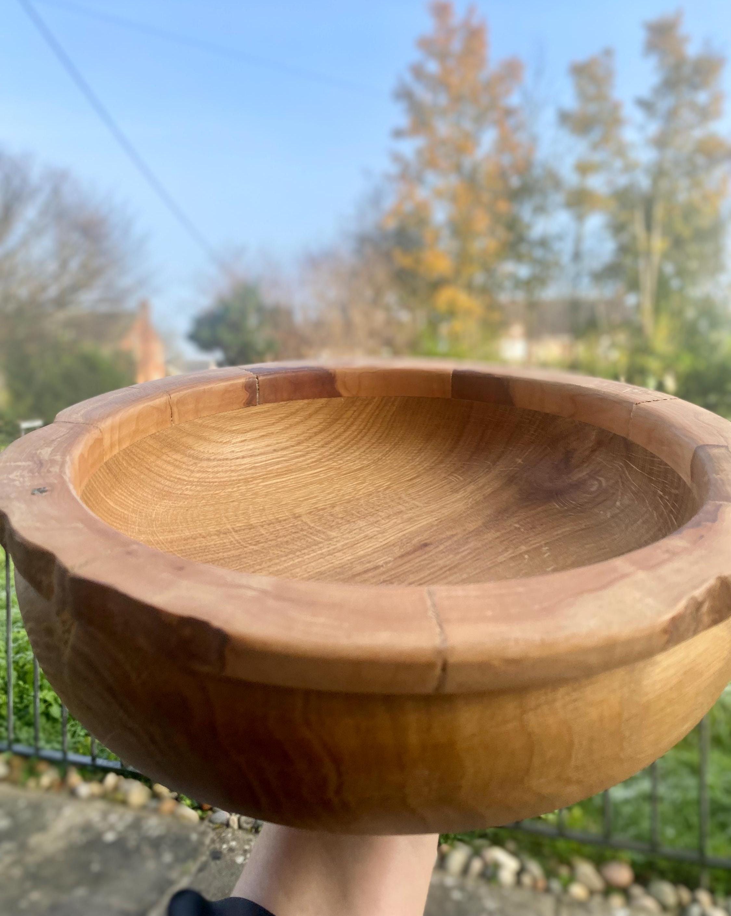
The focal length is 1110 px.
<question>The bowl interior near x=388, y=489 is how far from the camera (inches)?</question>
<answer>It's about 19.2 in away.</answer>
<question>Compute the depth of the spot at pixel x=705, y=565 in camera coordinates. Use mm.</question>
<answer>I'd estimate 423 mm.</answer>
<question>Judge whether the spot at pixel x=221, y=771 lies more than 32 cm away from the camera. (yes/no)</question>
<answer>yes</answer>
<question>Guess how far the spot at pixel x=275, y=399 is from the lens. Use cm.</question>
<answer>49.5 cm from the camera.</answer>
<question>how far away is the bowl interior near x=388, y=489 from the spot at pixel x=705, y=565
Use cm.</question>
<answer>Estimated: 13.8 cm.</answer>
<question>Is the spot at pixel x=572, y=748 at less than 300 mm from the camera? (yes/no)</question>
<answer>no</answer>
